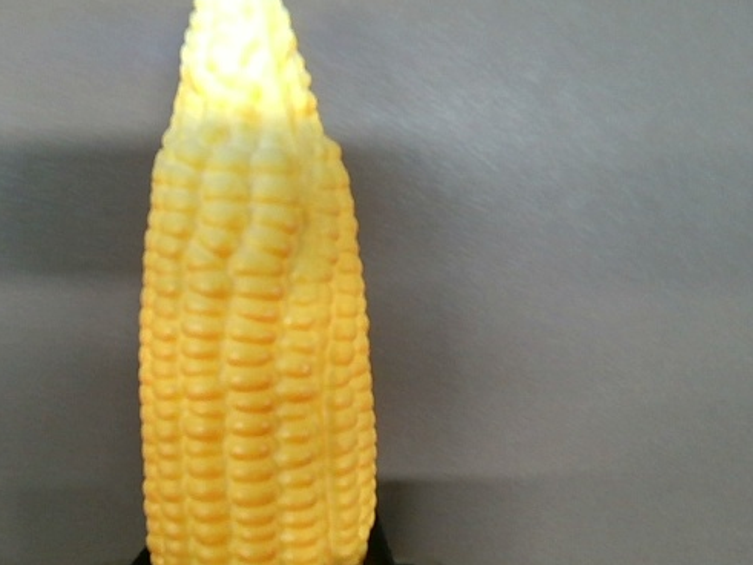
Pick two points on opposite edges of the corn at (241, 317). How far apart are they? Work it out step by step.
True size ≈ 4.2 cm
Opposite edges: (139, 322), (364, 311)
Apparent size = √((364 − 139)² + (322 − 311)²) = 225 px
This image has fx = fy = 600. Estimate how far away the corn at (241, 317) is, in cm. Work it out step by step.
Distance = focal length × true size / apparent size = 600 × 4.2 / 225 = 11.2 cm
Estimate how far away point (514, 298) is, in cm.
14.2
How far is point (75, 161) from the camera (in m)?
0.135
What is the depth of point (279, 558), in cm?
11.1
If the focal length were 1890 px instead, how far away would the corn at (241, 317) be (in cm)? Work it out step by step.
Distance = focal length × true size / apparent size = 1890 × 4.2 / 225 = 35.3 cm
